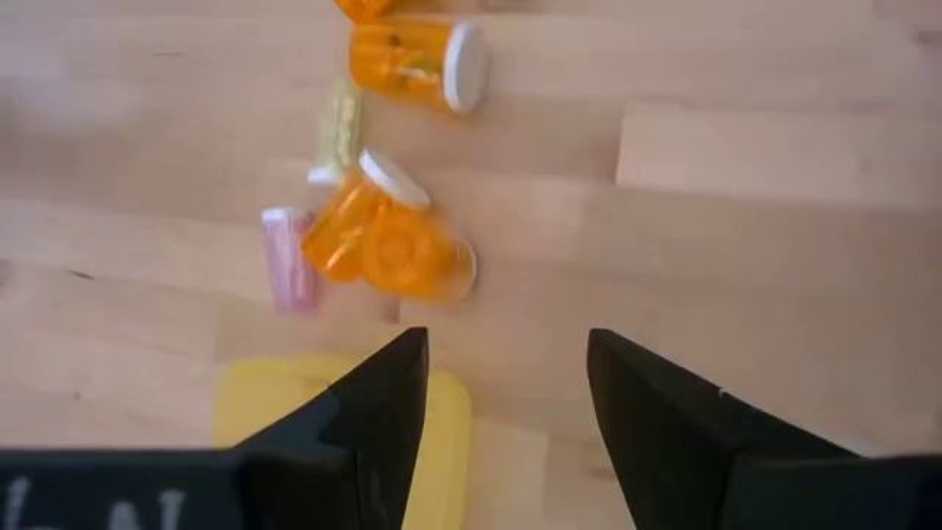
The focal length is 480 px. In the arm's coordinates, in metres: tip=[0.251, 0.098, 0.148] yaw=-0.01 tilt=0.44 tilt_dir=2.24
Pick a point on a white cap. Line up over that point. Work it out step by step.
White cap: at (380, 170)
Where the gripper would land: (572, 293)
Offset right in the picture: about -0.094 m
Offset up in the picture: about 0.065 m
Picture right, in the arm's axes = (cos(yaw), sin(yaw)) = (cos(-0.01), sin(-0.01)) = (1.000, -0.010)
Picture up, in the arm's axes = (-sin(yaw), cos(yaw)) = (0.010, 1.000)
Move = offset right * picture right + offset up * picture up = -0.094 * (1.000, -0.010) + 0.065 * (0.010, 1.000) = (-0.093, 0.066) m
Goal = tip + move = (0.251, 0.098) + (-0.093, 0.066) = (0.158, 0.164) m
Length of the move = sqrt((-0.093)^2 + 0.066^2) = 0.114 m
Lined up before the move (within 0.02 m)? 0.114 >= 0.02, so no
